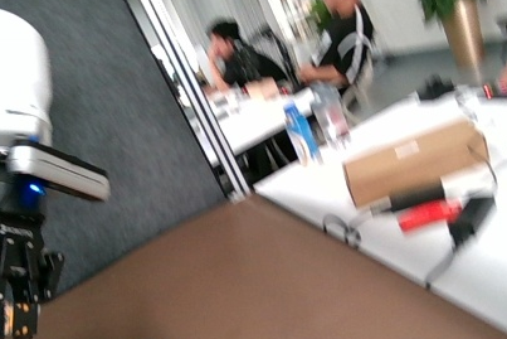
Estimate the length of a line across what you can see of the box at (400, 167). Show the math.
True span ≈ 30.0 cm
Edges: (348, 187), (484, 138)
Span in pixels = √((484 − 348)² + (187 − 138)²) = 145 px
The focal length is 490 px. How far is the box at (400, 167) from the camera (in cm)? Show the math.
Distance from the camera = focal length × true span ÷ span in pixels = 490 × 30.0 ÷ 145 = 101.4 cm
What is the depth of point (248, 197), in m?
1.46
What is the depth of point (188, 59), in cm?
138.2
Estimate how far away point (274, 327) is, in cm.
83.6
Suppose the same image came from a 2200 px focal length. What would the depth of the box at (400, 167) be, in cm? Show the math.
Distance from the camera = focal length × true span ÷ span in pixels = 2200 × 30.0 ÷ 145 = 455.2 cm
